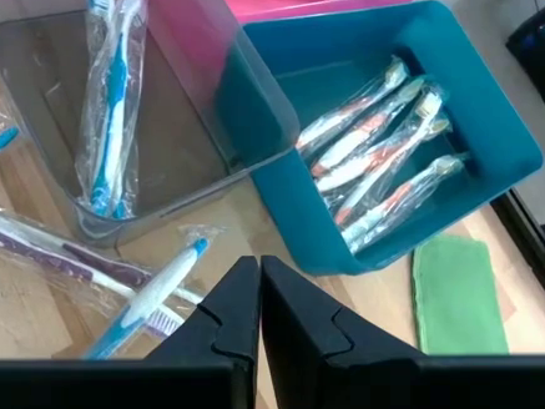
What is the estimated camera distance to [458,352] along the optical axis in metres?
0.346

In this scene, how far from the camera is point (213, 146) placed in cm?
30.7

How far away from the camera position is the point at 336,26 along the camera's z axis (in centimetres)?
34.5

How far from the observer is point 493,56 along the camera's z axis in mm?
2342

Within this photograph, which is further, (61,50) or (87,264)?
(61,50)

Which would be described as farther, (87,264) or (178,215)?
(178,215)

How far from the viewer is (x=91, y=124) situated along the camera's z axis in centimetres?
23.6

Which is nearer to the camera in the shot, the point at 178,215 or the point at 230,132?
the point at 178,215

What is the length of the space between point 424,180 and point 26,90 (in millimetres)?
332

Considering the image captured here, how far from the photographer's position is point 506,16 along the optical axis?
8.445 ft

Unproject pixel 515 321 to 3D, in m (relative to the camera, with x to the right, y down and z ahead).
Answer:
(0.220, 0.107, 0.392)

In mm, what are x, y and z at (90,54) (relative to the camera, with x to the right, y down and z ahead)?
(-122, -101, 262)

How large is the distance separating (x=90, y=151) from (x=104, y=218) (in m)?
0.071

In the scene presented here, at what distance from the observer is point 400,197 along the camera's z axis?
36.6cm

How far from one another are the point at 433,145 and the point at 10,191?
37.2 centimetres

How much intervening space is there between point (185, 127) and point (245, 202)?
0.236 ft

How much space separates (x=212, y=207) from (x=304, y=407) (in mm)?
228

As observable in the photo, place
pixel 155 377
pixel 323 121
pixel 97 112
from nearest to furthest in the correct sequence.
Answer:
pixel 155 377 → pixel 97 112 → pixel 323 121

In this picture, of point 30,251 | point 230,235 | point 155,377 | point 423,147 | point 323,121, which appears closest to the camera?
point 155,377

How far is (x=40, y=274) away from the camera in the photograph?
22.1 cm

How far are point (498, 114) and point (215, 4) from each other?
28.7cm

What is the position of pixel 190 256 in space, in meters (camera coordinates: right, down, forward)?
(-0.050, 0.031, 0.243)

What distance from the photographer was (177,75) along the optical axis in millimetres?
313
